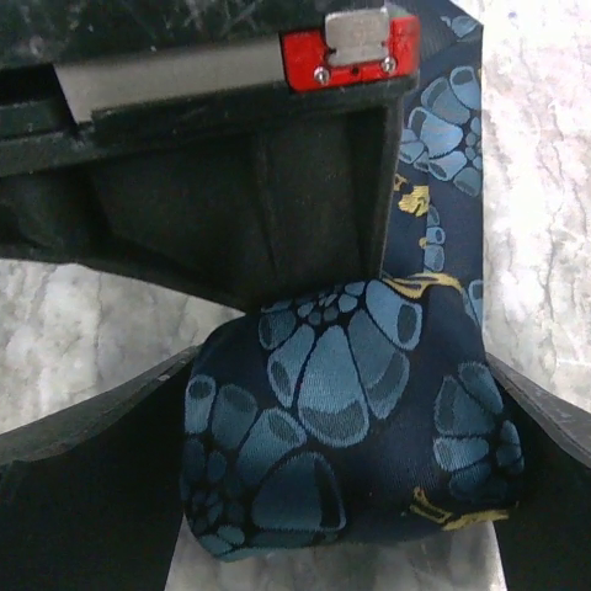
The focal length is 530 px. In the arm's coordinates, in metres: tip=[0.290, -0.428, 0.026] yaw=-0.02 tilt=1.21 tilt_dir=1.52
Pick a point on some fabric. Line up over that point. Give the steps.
Fabric: at (353, 437)
Where the gripper would land: (338, 367)
Offset right in the picture ≈ 0.000 m
Offset up in the picture ≈ -0.024 m
Picture right, in the arm's axes = (cos(yaw), sin(yaw)) = (cos(-0.02), sin(-0.02)) = (1.000, -0.020)
Picture up, in the arm's axes = (-sin(yaw), cos(yaw)) = (0.020, 1.000)
Move = offset right * picture right + offset up * picture up = 0.000 * (1.000, -0.020) + (-0.024) * (0.020, 1.000) = (0.000, -0.024) m
New position = tip + move = (0.290, -0.428) + (0.000, -0.024) = (0.290, -0.452) m
Length of the move = sqrt(0.000^2 + (-0.024)^2) = 0.024 m
Lined up to begin with (within 0.02 m)? 0.024 >= 0.02, so no
